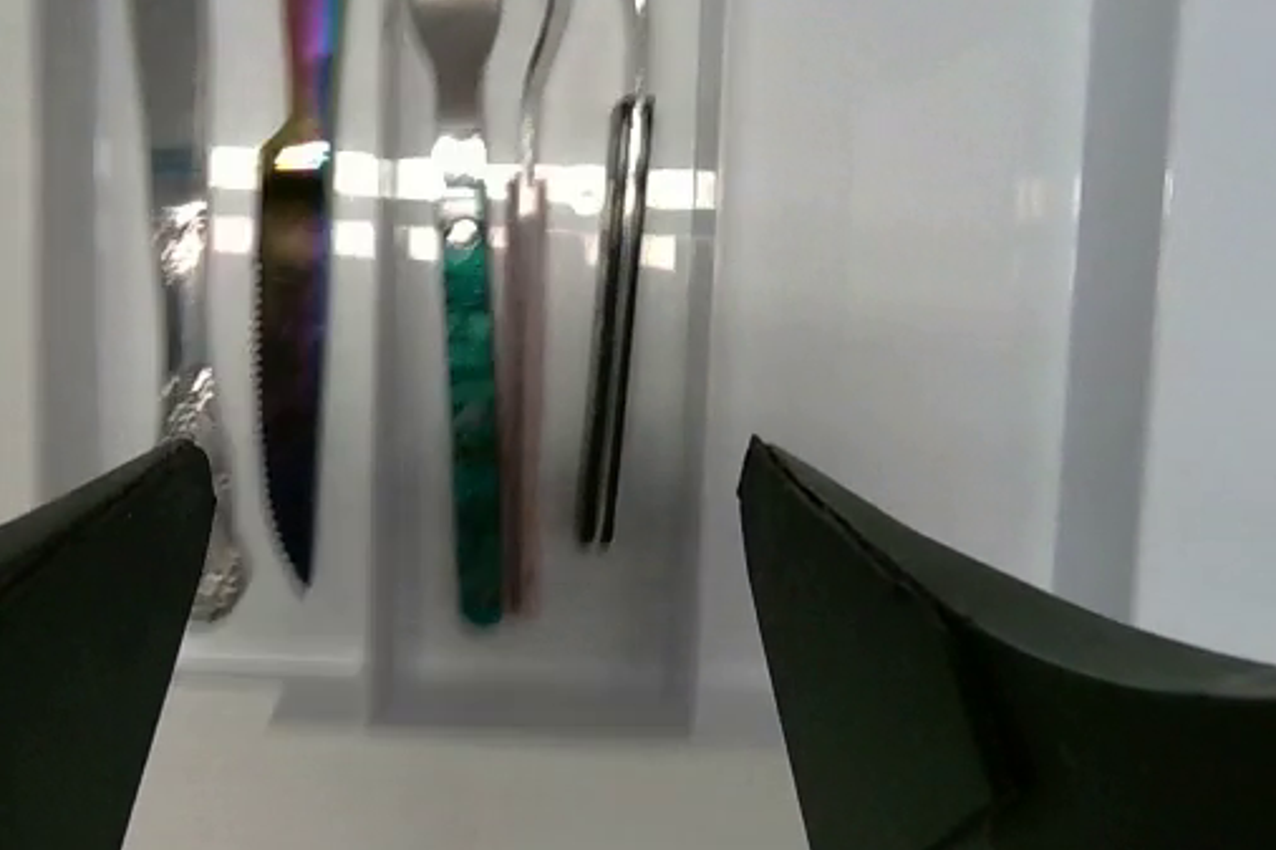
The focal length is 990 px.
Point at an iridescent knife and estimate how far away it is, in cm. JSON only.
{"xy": [301, 240], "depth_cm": 26.6}
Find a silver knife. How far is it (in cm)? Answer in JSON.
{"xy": [167, 114], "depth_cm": 26.4}
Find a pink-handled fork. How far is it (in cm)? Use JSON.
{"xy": [538, 266], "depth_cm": 26.5}
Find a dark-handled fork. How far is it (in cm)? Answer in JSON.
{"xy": [616, 293], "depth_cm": 26.5}
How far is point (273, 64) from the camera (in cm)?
26.3
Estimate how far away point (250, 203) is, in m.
0.266
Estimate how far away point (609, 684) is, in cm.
27.8
